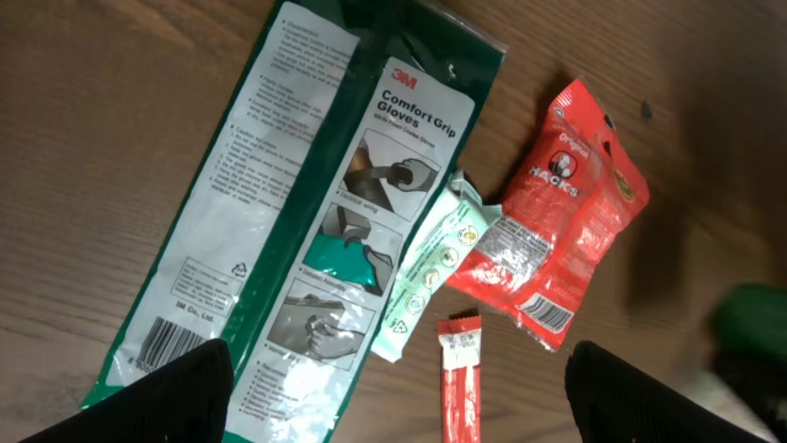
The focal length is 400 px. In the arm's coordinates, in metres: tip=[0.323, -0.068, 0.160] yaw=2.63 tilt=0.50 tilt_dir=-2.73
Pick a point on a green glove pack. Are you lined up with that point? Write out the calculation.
Green glove pack: at (296, 222)
Where the gripper would land: (318, 265)
Offset right in the picture: about -0.011 m
Offset up in the picture: about 0.025 m
Picture right, in the arm's axes = (cos(yaw), sin(yaw)) = (cos(2.63), sin(2.63)) = (-0.872, 0.490)
Picture up, in the arm's axes = (-sin(yaw), cos(yaw)) = (-0.490, -0.872)
Move = offset right * picture right + offset up * picture up = -0.011 * (-0.872, 0.490) + 0.025 * (-0.490, -0.872) = (-0.003, -0.027) m
Target = tip + move = (0.323, -0.068) + (-0.003, -0.027) = (0.320, -0.095) m
Length of the move = sqrt((-0.003)^2 + (-0.027)^2) = 0.027 m
Lined up (within 0.02 m)? 0.027 >= 0.02, so no
